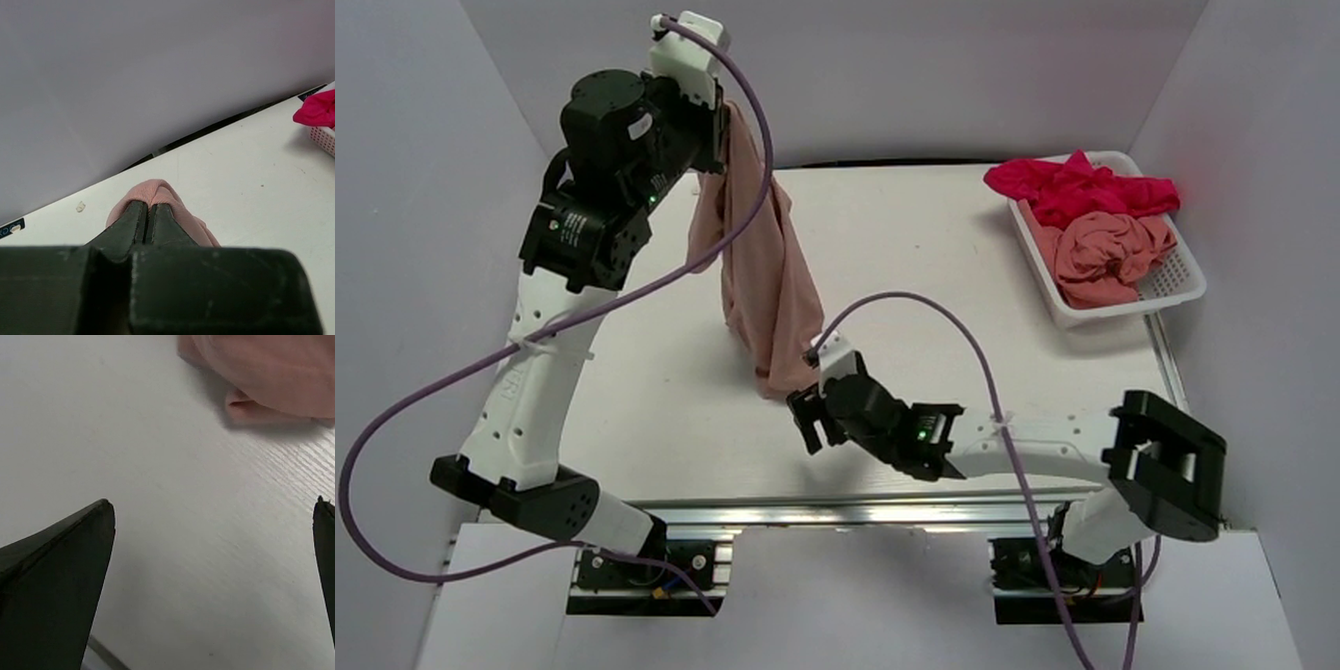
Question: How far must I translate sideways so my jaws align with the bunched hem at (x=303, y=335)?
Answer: For the bunched hem at (x=303, y=335): 4.2 centimeters to the right.

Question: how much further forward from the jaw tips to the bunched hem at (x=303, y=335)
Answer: Approximately 9.8 centimeters.

